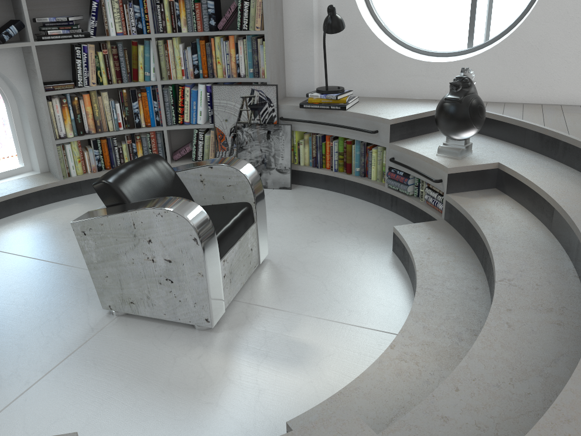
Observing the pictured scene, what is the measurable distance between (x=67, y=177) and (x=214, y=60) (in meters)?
1.59

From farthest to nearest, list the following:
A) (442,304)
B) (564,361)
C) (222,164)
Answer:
(222,164) → (442,304) → (564,361)

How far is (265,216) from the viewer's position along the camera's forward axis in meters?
3.17

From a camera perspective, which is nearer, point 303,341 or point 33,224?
point 303,341

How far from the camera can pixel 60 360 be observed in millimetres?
2455

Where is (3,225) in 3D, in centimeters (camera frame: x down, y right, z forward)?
(6, -217, 393)

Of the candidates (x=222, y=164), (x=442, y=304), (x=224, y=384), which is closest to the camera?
(x=224, y=384)

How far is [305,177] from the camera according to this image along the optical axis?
4.45 metres

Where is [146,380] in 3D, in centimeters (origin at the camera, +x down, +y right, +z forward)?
(71, -63, 231)

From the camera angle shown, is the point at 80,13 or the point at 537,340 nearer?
the point at 537,340

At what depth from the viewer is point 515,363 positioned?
5.91 ft

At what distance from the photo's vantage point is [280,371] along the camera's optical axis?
2326 mm

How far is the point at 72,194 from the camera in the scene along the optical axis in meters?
4.41

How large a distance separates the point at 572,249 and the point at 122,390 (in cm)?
213

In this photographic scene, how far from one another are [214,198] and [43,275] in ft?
3.87

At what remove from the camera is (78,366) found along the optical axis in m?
2.41

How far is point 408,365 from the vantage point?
6.79 feet

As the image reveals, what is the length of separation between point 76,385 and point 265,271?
123 cm

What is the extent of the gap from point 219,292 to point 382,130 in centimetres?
185

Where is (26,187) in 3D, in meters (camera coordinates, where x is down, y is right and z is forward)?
(-0.24, -2.13, 4.18)

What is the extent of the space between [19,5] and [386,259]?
3.25 m

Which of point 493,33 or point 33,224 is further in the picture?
point 493,33

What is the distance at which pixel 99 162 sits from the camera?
4.49 meters
